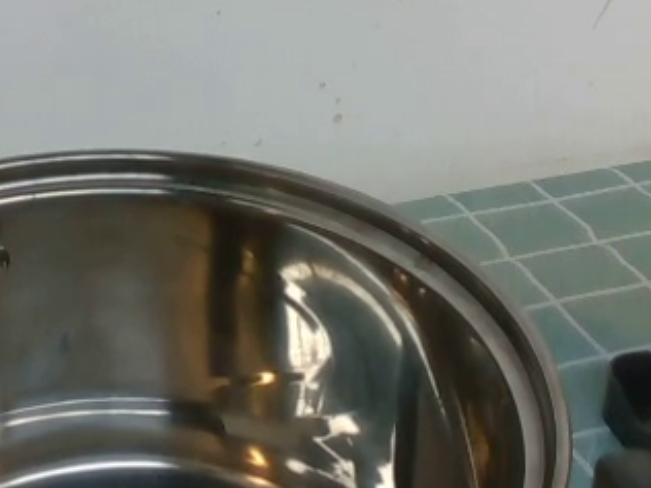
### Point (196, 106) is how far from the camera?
62.7cm

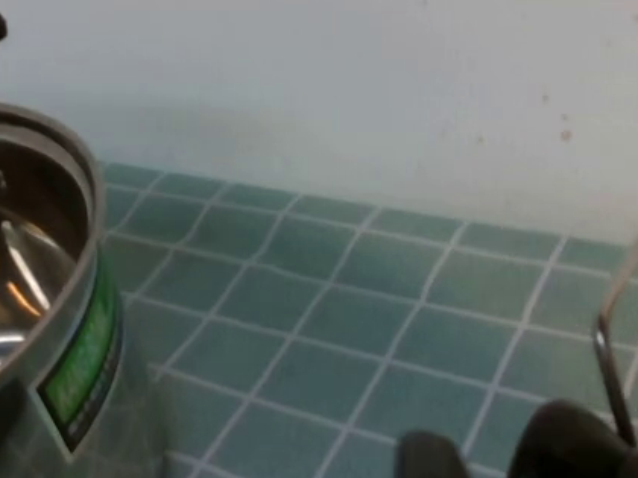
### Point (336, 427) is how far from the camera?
39.6cm

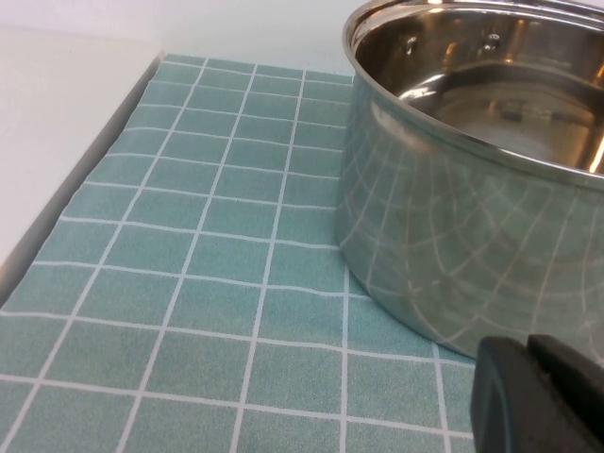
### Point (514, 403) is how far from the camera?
8.5cm

